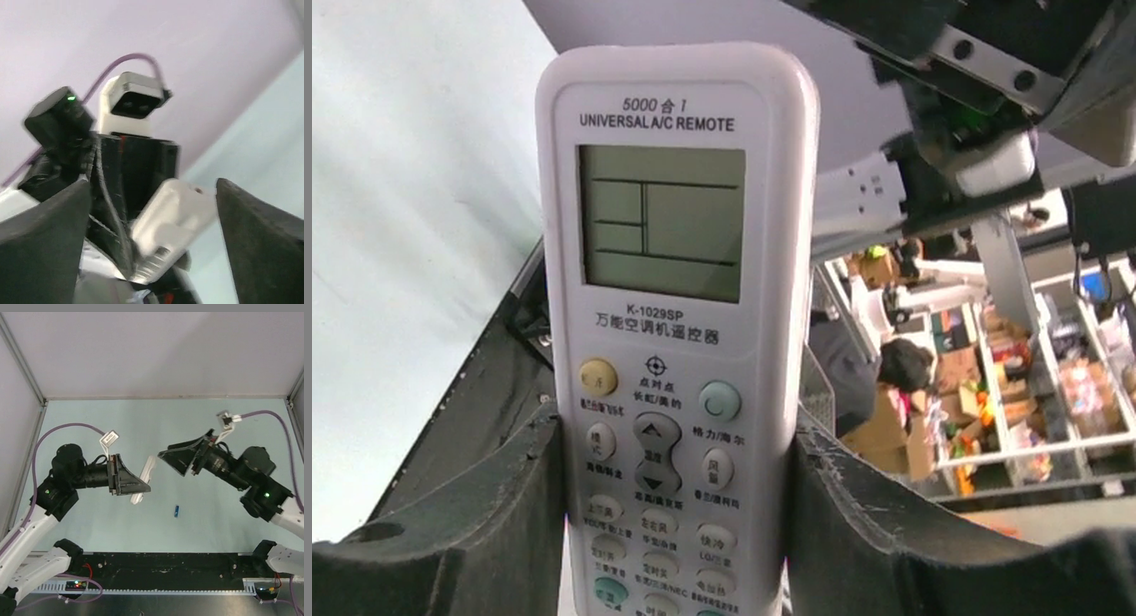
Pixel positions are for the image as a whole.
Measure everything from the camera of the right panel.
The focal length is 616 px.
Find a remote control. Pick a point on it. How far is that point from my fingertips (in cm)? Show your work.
Where the fingertips would meet: at (682, 413), depth ≈ 14.9 cm
Remote control: at (672, 347), depth ≈ 10.9 cm
Ahead = object depth - fingertip depth = 10.9 - 14.9 = -4.0 cm
Right of the fingertips ≈ -0.1 cm
Down from the fingertips ≈ -1.7 cm
Total distance = √(ahead² + right² + down²) = √((-4.0)² + (-0.1)² + (-1.7)²) = 4.3 cm
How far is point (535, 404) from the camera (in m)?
0.526
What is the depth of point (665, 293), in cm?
10.6
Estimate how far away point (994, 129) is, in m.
0.298
